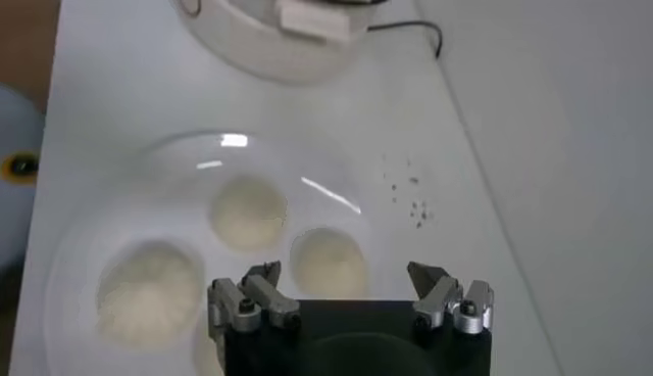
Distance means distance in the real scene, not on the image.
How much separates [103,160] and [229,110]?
14.5 cm

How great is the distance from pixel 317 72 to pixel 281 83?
0.06 meters

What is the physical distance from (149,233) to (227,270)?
83 mm

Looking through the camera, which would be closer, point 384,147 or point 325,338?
point 325,338

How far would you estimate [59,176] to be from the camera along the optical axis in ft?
1.05

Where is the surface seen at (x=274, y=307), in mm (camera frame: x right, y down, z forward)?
(-24, 51, 146)

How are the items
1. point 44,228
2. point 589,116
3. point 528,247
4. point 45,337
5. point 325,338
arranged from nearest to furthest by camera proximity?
point 325,338, point 45,337, point 44,228, point 589,116, point 528,247

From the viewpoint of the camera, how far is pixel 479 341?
140 millimetres

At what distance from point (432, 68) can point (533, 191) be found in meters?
0.26

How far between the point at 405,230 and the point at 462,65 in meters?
0.35

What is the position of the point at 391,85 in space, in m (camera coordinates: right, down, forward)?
(0.096, -0.163, 0.524)

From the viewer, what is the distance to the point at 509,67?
54.0 centimetres

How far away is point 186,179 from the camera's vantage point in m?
0.35

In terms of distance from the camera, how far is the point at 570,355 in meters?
0.45

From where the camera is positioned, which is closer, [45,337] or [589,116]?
[45,337]

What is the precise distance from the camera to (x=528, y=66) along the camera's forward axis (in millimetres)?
507

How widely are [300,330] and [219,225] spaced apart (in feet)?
0.78

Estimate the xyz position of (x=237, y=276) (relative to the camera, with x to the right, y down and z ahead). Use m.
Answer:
(-0.096, 0.089, 0.344)

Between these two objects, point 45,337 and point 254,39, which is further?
point 254,39

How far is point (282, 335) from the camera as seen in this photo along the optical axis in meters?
0.14

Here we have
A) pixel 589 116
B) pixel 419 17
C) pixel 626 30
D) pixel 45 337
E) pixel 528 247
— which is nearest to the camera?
pixel 45 337

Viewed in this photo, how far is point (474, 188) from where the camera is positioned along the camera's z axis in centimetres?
50.8

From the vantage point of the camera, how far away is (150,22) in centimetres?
41.5
